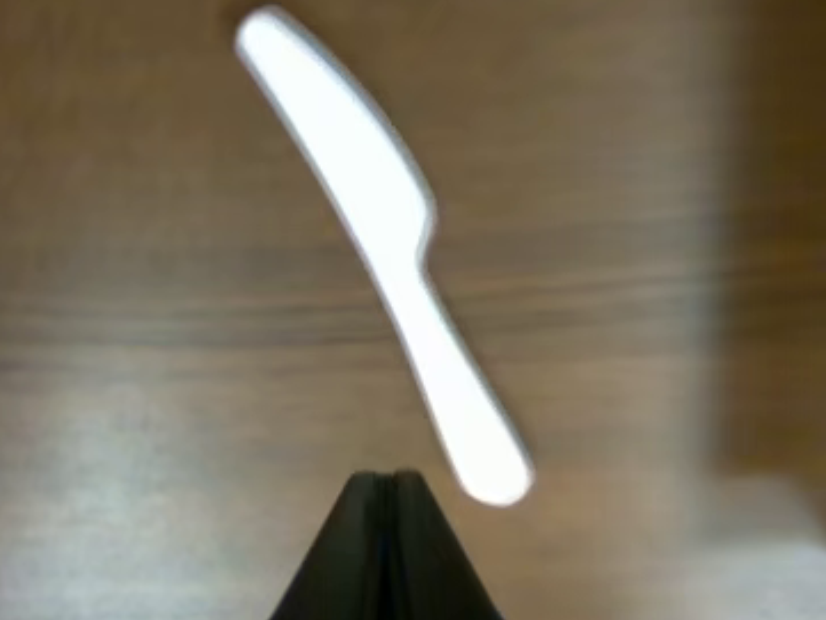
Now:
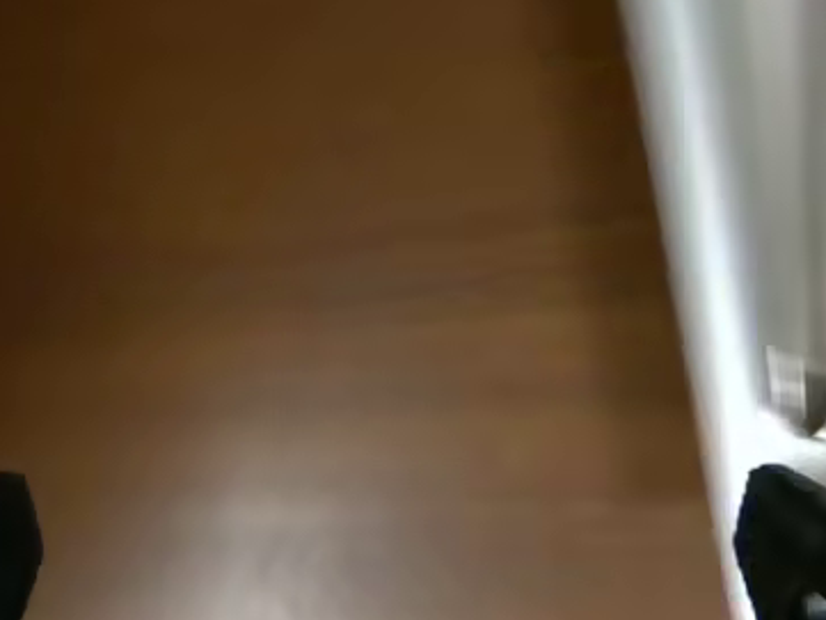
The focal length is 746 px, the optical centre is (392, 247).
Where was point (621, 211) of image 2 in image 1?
[788, 240]
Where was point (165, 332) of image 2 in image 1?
[50, 375]
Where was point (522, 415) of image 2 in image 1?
[591, 477]
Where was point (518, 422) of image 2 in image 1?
[584, 485]
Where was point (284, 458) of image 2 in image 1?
[247, 530]
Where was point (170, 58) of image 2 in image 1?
out of view
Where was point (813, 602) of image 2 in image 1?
on the gripper
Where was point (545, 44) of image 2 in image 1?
out of view
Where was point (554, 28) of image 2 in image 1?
out of view
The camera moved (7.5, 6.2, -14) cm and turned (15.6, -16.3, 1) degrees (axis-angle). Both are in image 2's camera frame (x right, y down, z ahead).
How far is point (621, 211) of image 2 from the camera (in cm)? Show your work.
Same point in image 1: (788, 240)
Lens distortion: small
With the camera's turn undone = (788, 240) rotated by (-15.6, 16.3, -1) degrees = (1147, 462)
Shift in x = 1147 - 621 = 526 px
Pixels from centre = 1147 - 392 = 755 px
Depth = (focal length · move right - pixels from centre · move ahead) / shift = (746 · 7.5 - 755 · (-14)) / 526 = (5595 - (-10570)) / 526 = 16165 / 526 = 30.7 cm
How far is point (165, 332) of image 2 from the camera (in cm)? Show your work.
Same point in image 1: (50, 375)
Lens distortion: small
With the camera's turn undone = (50, 375) rotated by (-15.6, 16.3, -1) degrees = (270, 584)
Shift in y = 584 - 332 = 252 px
Pixels from centre = 584 - 247 = 337 px
Depth = (focal length · move down - pixels from centre · move ahead) / shift = (746 · 6.2 - 337 · (-14)) / 252 = (4625.2 - (-4718)) / 252 = 9343.2 / 252 = 37.1 cm
